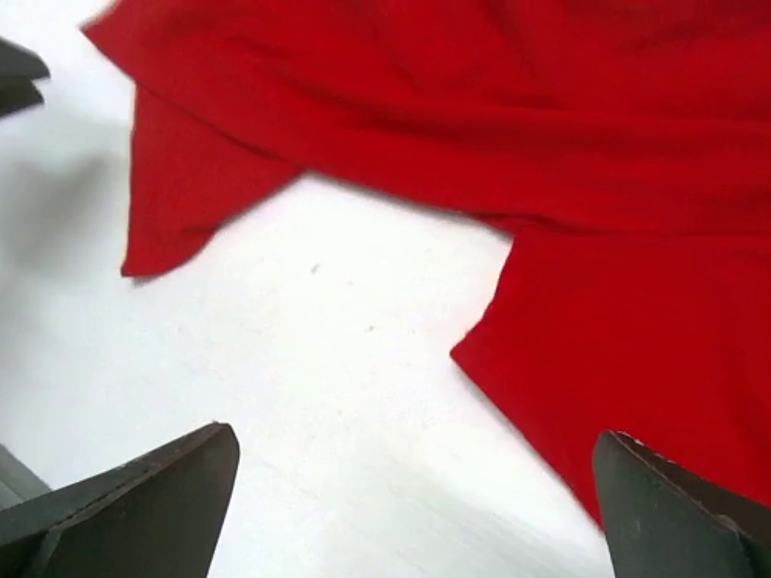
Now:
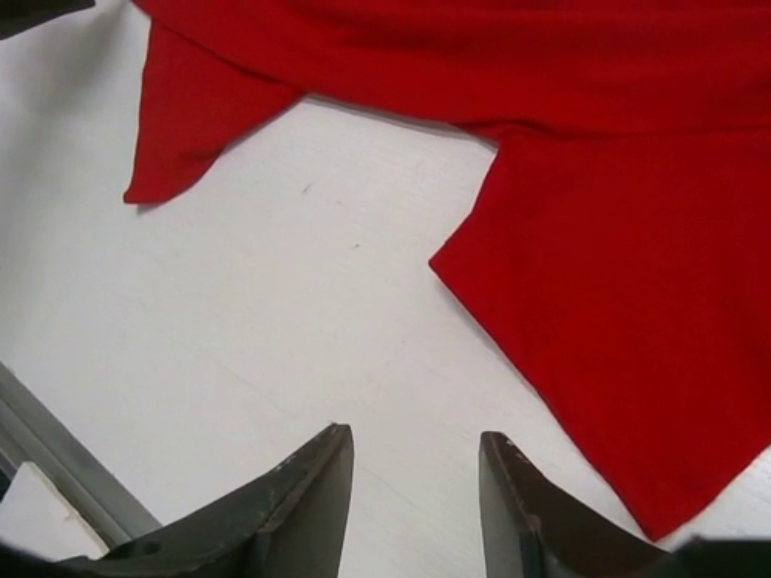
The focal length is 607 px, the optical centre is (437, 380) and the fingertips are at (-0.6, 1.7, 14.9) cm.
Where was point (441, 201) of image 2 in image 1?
[455, 288]
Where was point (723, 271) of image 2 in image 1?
[728, 364]
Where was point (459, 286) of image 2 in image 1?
[481, 376]
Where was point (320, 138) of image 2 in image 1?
[325, 218]
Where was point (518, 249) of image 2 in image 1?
[536, 339]
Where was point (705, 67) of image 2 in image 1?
[704, 173]
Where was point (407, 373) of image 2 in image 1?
[430, 456]
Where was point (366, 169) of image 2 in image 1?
[377, 252]
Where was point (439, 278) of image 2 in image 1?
[461, 368]
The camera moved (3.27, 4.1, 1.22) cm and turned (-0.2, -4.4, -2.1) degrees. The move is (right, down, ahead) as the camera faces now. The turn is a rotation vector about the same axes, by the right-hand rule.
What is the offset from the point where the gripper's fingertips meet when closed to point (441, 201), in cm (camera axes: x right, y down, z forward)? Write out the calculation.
Match in image 1: (455, 288)
Lens distortion: small
Without the rotation = (455, 288) rotated by (0.2, 4.4, 2.1) degrees = (505, 287)
Shift in y = 287 - 201 = 86 px
Pixels from centre = 287 - 380 = -93 px
Depth = (focal length · move down - pixels from centre · move ahead) / shift = (607 · 4.1 - (-93) · 1.22) / 86 = (2488.7 - (-113.46)) / 86 = 2602.16 / 86 = 30.3 cm
Right of the camera = (x - centre x) · depth / focal length = (441 - 437) · 30.3 / 607 = 0.2 cm
Down from the camera = (y - centre y) · depth / focal length = (201 - 380) · 30.3 / 607 = -8.9 cm
Offset = (right, down, depth) - fingertips = (0.2, -8.9, 30.3) - (-0.6, 1.7, 14.9) = (0.8, -10.6, 15.4) cm
Would the fingertips close on that exact spot? no
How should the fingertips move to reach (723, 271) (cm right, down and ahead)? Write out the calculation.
Match in image 1: (728, 364)
Lens distortion: small
Without the rotation = (728, 364) rotated by (0.2, 4.4, 2.1) degrees = (788, 373)
Shift in y = 373 - 271 = 102 px
Pixels from centre = 373 - 380 = -7 px
Depth = (focal length · move down - pixels from centre · move ahead) / shift = (607 · 4.1 - (-7) · 1.22) / 102 = (2488.7 - (-8.54)) / 102 = 2497.24 / 102 = 24.5 cm
Right of the camera ≈ 11.7 cm
Down from the camera ≈ -4.4 cm
Offset = (right, down, depth) - fingertips = (11.7, -4.4, 24.5) - (-0.6, 1.7, 14.9) = (12.3, -6.1, 9.6) cm
Would the fingertips close on that exact spot? no
